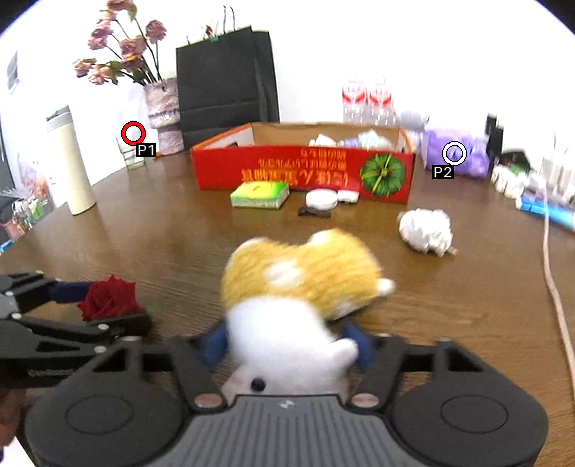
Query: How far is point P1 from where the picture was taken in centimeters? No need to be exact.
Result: 60
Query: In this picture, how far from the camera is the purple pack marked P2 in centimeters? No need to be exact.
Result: 40
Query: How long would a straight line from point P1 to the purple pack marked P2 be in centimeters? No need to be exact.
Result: 79
